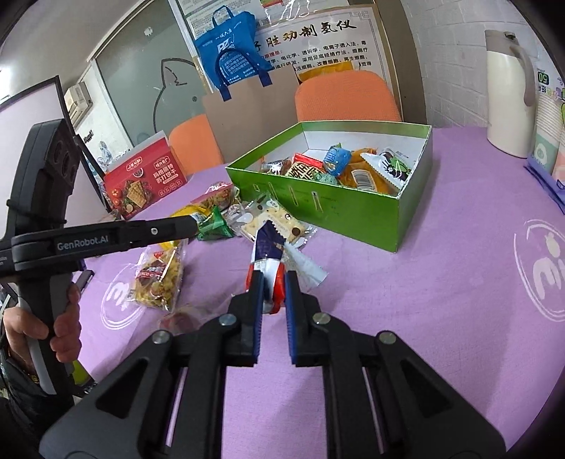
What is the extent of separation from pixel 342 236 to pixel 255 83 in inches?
28.96

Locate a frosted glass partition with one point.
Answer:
(141, 81)

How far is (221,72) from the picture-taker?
77.9 centimetres

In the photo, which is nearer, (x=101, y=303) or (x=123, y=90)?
(x=101, y=303)

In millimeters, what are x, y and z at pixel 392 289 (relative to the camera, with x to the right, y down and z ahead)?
(105, 59, 162)

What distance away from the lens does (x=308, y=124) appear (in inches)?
15.98

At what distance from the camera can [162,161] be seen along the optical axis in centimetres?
50.5

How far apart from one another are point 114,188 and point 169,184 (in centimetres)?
16.2

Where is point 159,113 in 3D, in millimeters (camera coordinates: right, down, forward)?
(-725, -697, 1129)

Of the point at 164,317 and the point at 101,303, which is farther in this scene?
the point at 101,303

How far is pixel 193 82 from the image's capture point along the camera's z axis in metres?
0.975

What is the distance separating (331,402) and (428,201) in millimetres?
263

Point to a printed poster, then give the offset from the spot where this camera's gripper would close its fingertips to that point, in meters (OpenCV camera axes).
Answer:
[318, 39], offset (0.202, -0.844, 0.563)

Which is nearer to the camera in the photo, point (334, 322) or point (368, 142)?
point (334, 322)

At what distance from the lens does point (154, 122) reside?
1.180m

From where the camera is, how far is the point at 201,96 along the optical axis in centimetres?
103.0

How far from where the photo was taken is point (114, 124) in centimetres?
123.4

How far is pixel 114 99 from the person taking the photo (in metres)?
1.083

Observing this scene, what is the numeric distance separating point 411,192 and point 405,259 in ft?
0.214
